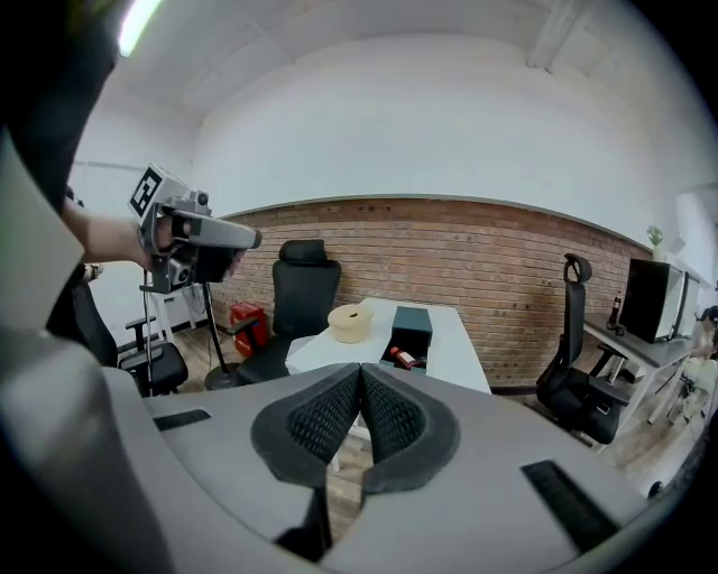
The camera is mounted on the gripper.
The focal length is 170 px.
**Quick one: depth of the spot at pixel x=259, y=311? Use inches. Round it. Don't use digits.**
fifty-eight inches

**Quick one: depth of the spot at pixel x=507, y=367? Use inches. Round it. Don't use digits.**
forty inches

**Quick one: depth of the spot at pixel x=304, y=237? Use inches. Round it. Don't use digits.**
fifty-two inches

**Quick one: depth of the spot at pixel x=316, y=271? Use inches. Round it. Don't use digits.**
forty-six inches

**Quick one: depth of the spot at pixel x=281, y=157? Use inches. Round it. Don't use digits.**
forty-four inches

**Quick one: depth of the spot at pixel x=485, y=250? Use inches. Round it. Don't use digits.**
thirty-eight inches

